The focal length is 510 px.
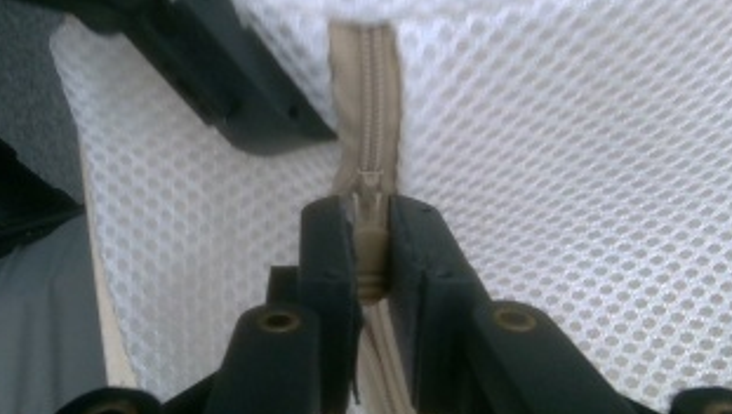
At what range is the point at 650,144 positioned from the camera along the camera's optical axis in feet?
0.46

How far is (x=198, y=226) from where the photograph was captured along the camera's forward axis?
115 mm

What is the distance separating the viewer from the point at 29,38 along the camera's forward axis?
0.87 meters

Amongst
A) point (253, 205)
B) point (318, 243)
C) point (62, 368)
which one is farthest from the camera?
point (62, 368)

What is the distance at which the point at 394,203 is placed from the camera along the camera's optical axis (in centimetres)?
9.6

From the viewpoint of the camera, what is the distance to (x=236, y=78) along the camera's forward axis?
9.8 centimetres

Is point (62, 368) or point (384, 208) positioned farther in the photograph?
point (62, 368)

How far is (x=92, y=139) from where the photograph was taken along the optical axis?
0.12 metres

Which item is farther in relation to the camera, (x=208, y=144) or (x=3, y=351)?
(x=3, y=351)

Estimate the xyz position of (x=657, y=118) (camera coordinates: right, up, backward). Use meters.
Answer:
(0.075, 0.023, -0.139)

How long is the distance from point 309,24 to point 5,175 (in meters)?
0.32

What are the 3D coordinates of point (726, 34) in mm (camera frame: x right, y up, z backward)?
(94, 46, -143)

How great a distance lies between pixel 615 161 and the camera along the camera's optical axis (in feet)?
0.45

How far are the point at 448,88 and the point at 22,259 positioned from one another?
0.23 meters

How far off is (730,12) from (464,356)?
0.415 feet

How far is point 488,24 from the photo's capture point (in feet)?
0.39

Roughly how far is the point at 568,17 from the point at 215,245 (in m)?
0.10

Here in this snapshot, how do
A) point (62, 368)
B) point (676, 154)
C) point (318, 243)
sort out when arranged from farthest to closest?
point (62, 368) > point (676, 154) > point (318, 243)

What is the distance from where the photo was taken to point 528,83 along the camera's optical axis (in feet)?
0.41

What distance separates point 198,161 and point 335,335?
0.211 feet

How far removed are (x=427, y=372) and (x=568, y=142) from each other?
0.08m

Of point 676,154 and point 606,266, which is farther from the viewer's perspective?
point 676,154

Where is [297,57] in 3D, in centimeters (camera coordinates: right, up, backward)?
(-1.5, 3.3, -11.0)
